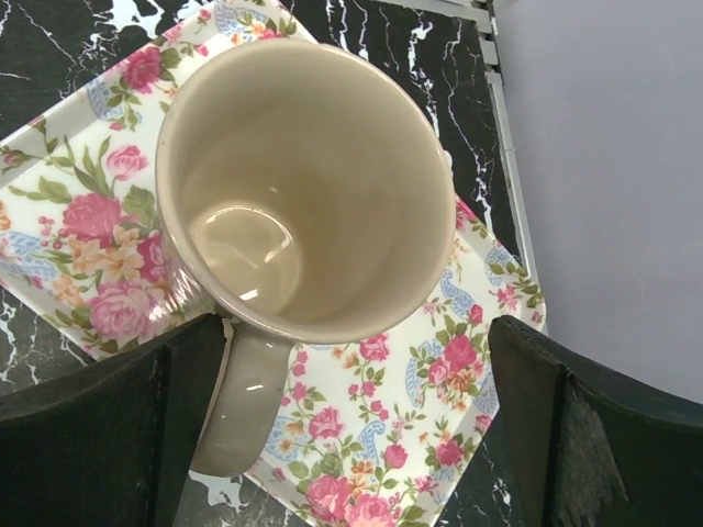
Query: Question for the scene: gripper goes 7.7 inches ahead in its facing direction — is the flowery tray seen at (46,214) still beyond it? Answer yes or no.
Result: No
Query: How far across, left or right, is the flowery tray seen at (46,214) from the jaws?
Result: Lining my fingers up with the flowery tray seen at (46,214) takes a sideways move of 5.9 inches left.
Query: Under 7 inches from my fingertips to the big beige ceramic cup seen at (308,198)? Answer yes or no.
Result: Yes
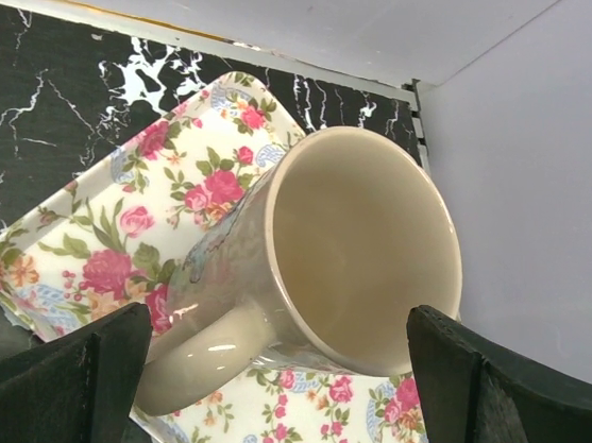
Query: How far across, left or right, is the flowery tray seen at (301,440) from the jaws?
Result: Lining my fingers up with the flowery tray seen at (301,440) takes a sideways move of 0.3 inches right.
